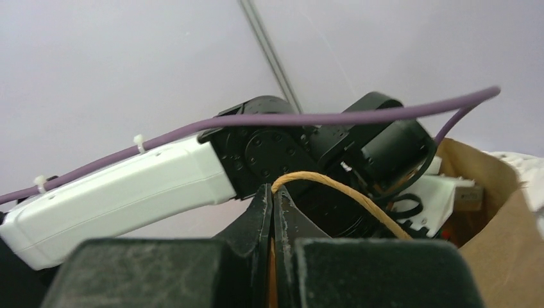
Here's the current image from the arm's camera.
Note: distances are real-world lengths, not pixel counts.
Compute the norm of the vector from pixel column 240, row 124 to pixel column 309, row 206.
3.2 inches
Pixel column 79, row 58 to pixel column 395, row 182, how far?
25.9 inches
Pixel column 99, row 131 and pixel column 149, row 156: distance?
19.0 inches
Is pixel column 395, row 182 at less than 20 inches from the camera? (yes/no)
Yes
